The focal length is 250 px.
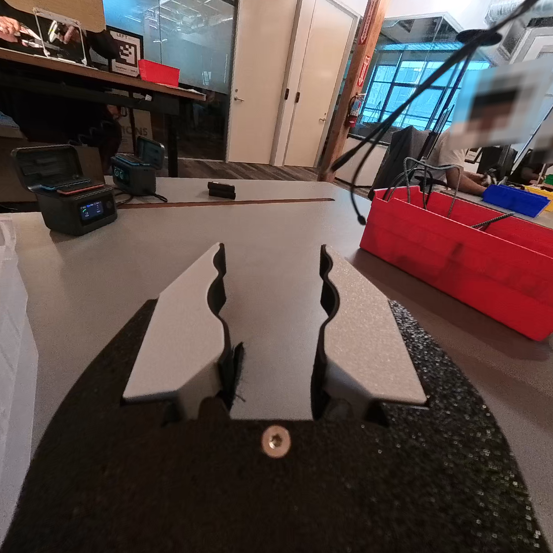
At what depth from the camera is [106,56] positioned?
1.514m

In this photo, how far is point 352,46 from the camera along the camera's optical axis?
4.225 m

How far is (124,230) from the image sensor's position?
1.115ft

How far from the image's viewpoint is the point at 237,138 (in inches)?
155.55

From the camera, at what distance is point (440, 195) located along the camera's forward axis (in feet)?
1.645

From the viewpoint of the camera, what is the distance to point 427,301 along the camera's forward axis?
34.9cm

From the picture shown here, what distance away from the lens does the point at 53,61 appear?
101.4cm

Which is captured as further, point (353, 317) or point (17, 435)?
point (17, 435)

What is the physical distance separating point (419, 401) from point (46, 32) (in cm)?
181.1

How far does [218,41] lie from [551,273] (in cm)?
429.5

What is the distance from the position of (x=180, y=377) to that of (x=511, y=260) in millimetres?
392

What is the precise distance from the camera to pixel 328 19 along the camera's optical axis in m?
3.711

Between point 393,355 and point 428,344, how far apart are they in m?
0.013

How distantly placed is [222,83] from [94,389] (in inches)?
173.06

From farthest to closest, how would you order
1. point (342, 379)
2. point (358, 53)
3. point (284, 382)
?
1. point (358, 53)
2. point (284, 382)
3. point (342, 379)

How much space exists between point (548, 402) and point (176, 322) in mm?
350

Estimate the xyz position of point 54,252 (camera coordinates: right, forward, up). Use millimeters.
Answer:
(-249, 272, 27)

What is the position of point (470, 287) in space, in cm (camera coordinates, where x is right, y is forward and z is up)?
(26.9, 34.7, -1.5)

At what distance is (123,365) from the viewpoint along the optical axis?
6.8 cm

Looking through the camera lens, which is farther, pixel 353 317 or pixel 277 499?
pixel 353 317

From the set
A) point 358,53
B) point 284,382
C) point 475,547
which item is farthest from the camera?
point 358,53

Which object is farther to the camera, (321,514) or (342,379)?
(342,379)

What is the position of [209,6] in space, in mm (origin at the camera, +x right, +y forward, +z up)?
(-810, 2876, 3256)
